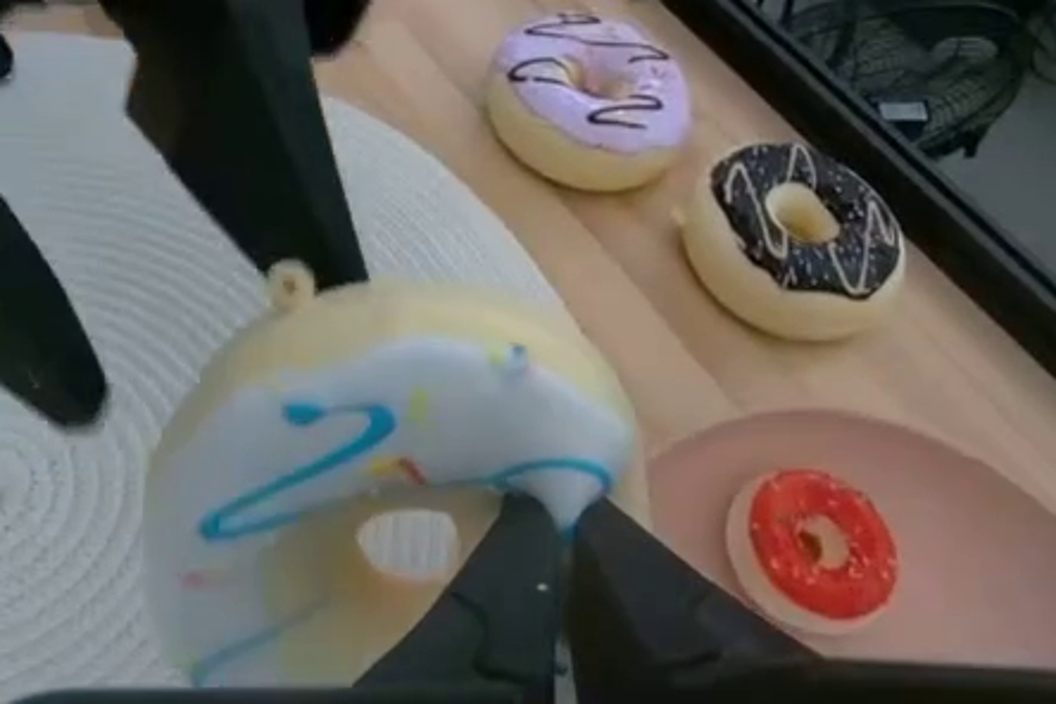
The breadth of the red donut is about 4.9 centimeters.
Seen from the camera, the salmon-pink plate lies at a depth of 24.1 centimeters.
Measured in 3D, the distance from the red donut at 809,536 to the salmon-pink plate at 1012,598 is 7.8 centimeters.
